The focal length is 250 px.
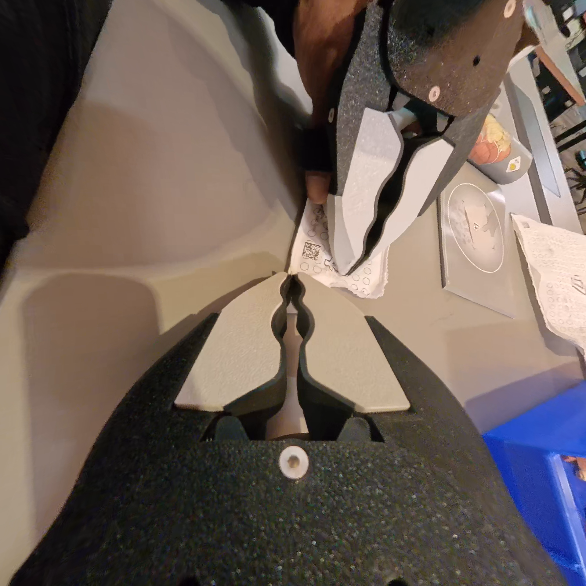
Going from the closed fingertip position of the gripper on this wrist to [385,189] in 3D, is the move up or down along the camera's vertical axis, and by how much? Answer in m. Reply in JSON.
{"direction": "up", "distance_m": 0.056}

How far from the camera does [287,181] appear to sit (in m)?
0.180

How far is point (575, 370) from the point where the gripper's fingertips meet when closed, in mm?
425

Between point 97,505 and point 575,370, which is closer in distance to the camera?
point 97,505

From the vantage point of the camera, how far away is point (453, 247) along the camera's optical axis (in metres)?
0.257

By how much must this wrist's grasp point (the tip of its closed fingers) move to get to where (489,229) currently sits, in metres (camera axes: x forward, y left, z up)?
(0.156, -0.240, 0.067)

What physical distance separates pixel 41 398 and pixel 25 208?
7.9 cm

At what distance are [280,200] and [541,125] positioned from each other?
2.360 feet

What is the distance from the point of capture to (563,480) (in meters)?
0.155

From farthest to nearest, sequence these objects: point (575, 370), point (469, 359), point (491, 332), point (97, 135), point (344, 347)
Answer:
point (575, 370), point (491, 332), point (469, 359), point (97, 135), point (344, 347)

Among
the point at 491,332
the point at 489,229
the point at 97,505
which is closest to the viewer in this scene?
the point at 97,505

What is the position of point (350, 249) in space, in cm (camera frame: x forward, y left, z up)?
(15.7, -3.7, 2.8)

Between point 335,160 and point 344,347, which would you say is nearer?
point 344,347

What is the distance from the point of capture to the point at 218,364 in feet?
0.245

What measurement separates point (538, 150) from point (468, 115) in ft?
1.802

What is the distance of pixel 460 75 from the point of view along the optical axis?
0.388 feet

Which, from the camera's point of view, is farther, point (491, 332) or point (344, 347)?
point (491, 332)

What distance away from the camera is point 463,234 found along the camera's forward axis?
271mm

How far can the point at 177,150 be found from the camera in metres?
0.148

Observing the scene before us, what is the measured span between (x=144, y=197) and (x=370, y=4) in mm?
133

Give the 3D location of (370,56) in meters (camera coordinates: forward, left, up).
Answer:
(0.107, -0.034, 0.103)

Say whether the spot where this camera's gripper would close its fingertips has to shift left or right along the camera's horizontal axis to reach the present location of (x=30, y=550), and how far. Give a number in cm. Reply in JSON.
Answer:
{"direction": "left", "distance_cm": 9.2}

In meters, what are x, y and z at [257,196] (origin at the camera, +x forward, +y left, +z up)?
(0.166, 0.024, 0.065)

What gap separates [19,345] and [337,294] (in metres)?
0.130

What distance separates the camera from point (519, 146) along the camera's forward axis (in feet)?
0.987

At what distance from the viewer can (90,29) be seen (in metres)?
0.132

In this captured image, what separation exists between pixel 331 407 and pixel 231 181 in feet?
0.484
